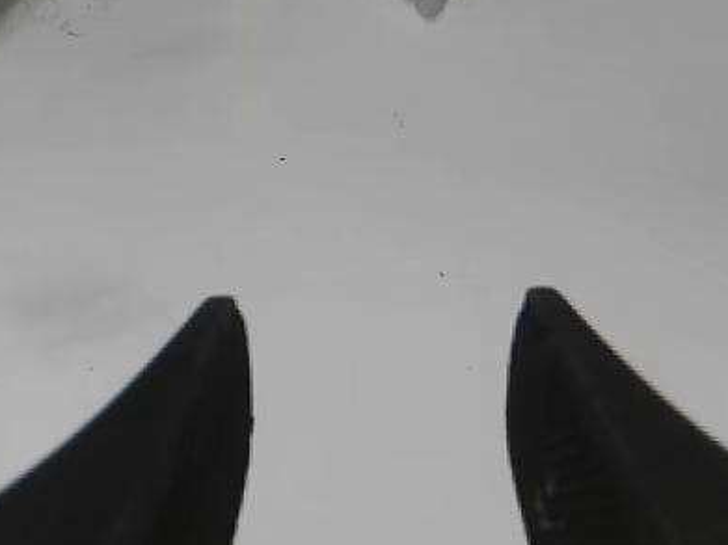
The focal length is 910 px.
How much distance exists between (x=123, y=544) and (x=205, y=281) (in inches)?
13.34

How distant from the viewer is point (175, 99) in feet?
1.52

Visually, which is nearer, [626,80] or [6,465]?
[6,465]

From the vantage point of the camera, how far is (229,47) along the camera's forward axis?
484 millimetres

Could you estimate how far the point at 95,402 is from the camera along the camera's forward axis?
15.30 inches

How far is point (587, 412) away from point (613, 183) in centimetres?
35.4

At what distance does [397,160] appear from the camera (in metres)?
0.44

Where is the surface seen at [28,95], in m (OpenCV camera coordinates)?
(-0.170, -0.090, 0.464)

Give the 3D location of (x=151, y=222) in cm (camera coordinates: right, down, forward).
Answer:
(-9.7, -2.3, 42.1)

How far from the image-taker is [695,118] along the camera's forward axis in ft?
1.48

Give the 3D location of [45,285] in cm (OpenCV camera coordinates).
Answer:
(-13.7, 0.5, 40.4)

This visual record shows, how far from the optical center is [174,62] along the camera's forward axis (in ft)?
1.57

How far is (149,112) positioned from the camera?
0.46 metres

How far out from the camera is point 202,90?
467 mm

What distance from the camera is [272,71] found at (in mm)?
474

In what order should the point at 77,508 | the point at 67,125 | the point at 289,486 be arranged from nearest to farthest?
the point at 77,508, the point at 289,486, the point at 67,125

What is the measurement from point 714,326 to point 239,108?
0.810 ft

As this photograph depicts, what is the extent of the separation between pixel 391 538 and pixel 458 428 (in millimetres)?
49

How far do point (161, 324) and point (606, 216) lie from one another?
20.4 centimetres

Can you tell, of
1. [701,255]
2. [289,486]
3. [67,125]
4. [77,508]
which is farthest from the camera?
[67,125]

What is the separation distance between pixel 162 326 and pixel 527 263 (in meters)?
0.16

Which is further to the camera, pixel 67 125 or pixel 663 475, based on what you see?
pixel 67 125

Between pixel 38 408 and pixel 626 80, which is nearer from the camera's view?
pixel 38 408
